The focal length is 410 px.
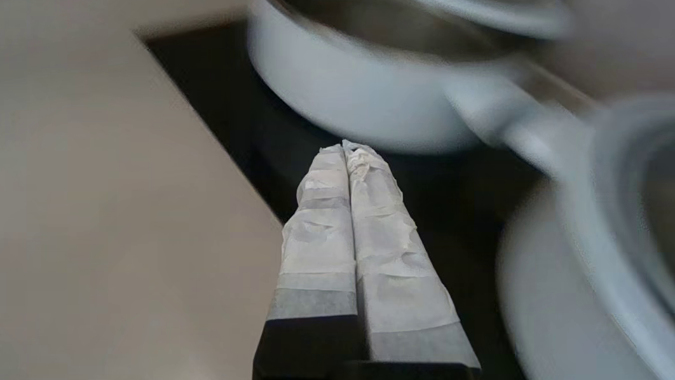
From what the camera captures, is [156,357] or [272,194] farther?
[272,194]

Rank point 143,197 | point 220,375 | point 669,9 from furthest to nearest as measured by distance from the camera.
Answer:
point 669,9, point 143,197, point 220,375

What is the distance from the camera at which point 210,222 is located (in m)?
0.33

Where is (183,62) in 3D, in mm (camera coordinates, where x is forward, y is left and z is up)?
(476, 185, 153)

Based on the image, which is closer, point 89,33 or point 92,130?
point 92,130

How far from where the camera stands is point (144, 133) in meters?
0.39

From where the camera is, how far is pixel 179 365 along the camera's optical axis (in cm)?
24.9

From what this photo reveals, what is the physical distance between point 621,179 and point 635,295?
7.6cm

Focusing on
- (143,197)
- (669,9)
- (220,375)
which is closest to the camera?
(220,375)

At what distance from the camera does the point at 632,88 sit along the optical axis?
49.8 centimetres

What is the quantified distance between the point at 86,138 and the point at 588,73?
23.06 inches

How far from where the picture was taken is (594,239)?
0.23 meters

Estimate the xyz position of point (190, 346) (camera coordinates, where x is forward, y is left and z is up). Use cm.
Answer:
(25.8, 9.4, -10.0)

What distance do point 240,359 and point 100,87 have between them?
0.34 m

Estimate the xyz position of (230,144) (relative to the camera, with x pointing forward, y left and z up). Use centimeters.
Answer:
(39.2, 10.5, 4.4)

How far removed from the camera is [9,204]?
1.015 ft

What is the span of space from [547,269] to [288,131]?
25.8 cm

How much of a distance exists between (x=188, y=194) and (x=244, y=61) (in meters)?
0.22

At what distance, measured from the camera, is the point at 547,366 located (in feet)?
0.92

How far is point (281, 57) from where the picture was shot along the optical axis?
391 mm

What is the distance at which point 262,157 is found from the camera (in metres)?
0.39

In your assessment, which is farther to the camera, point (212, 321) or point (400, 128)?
point (400, 128)

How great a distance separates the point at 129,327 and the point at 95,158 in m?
0.17
